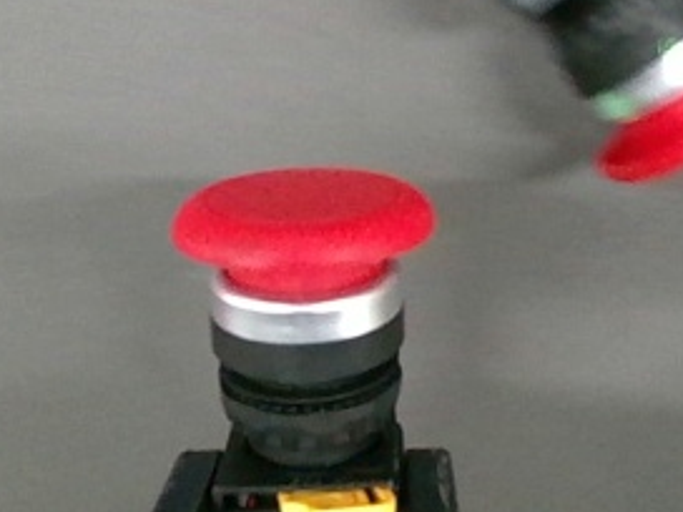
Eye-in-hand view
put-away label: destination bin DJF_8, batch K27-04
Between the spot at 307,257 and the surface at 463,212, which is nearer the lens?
the spot at 307,257
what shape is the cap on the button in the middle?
it's a wide, round, flattened mushroom shape.
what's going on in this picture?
a red push button with a silver collar and black body is in the middle against a grey background, with part of a similar one at the top right.
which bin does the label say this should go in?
bin DJF_8
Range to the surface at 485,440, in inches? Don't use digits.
nine inches
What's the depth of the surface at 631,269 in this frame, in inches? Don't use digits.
eight inches
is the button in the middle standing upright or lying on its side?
standing upright
